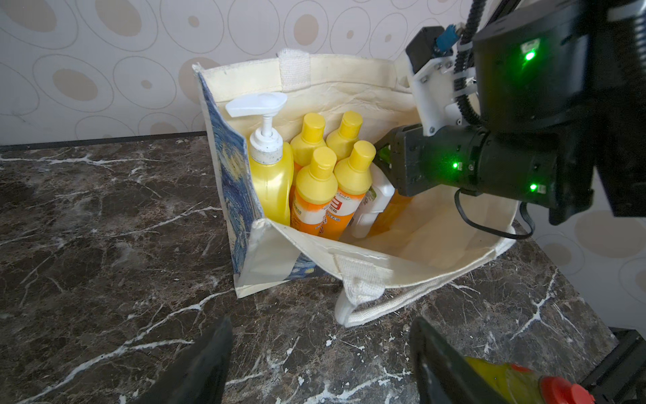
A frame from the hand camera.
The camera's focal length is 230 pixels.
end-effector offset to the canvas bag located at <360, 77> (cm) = right by 5, up by 9, forward by 26
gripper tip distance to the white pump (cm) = 18
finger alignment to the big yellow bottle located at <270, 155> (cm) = left by 5, up by 2
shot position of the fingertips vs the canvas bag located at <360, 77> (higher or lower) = lower
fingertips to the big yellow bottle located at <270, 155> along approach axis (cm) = 17
